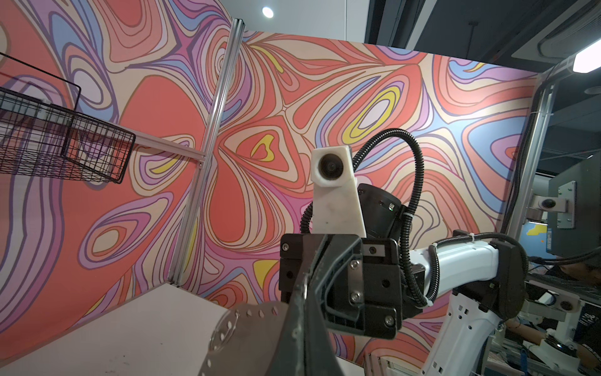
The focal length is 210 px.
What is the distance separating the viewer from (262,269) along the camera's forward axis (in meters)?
0.763

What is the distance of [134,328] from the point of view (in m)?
0.540

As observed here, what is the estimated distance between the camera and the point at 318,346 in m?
0.065

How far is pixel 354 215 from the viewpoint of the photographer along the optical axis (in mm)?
185

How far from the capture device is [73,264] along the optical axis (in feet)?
1.612

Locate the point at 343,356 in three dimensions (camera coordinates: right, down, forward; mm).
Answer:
(139, 536, 704)

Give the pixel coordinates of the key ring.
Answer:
[224, 331]

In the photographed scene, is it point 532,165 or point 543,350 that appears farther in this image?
point 543,350

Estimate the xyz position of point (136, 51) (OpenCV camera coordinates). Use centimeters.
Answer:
(-40.9, -30.7, 51.7)

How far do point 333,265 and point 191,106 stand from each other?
0.760 metres

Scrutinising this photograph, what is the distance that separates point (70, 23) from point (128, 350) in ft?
2.126

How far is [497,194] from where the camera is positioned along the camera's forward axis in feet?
2.086

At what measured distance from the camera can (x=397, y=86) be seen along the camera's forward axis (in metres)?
0.690

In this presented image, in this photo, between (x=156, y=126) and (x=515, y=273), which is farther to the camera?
(x=156, y=126)

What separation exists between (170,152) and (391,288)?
0.730m

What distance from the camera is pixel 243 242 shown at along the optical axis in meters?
0.779

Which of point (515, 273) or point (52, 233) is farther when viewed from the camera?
point (52, 233)

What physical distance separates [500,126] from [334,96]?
1.690 feet
